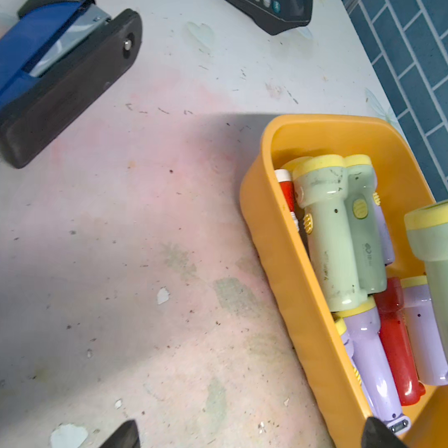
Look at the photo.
Q1. Compute the distance along the gripper's forward axis from the finger tips to the blue-and-black stapler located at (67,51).
A1. 18.0 centimetres

Q2. Do I correct left or right to get aligned with the blue-and-black stapler?
A2. left

